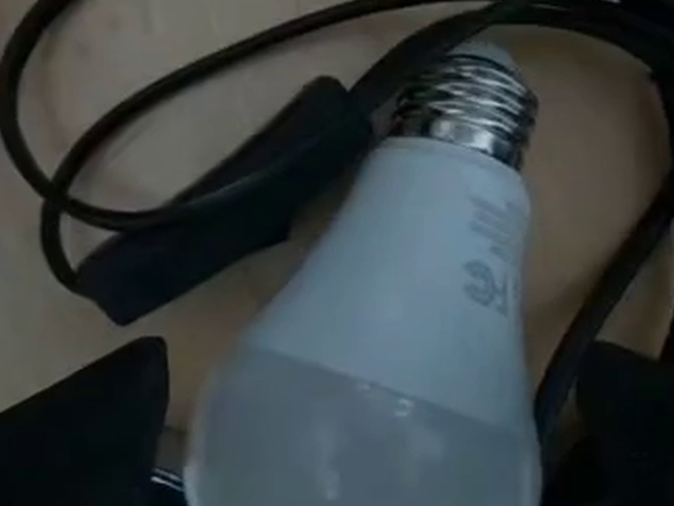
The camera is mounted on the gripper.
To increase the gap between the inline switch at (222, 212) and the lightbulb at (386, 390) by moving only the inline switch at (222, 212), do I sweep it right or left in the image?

Left

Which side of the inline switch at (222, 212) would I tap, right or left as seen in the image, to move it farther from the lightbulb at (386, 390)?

Right

